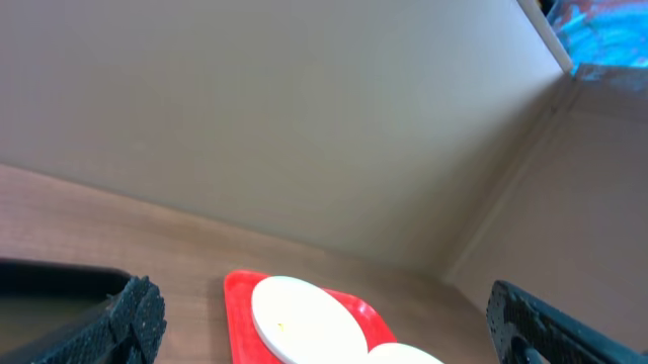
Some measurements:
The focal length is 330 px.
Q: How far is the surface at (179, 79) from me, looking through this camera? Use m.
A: 0.530 m
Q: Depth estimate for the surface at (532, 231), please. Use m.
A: 0.911 m
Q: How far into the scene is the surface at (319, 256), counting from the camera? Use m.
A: 0.750 m
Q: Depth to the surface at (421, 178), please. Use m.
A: 0.857 m
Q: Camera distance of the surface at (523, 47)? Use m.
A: 0.820 m
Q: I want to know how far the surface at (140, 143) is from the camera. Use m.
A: 0.543 m
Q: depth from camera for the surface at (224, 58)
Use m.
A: 0.545 m
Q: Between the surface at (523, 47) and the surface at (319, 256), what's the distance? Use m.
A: 0.728 m
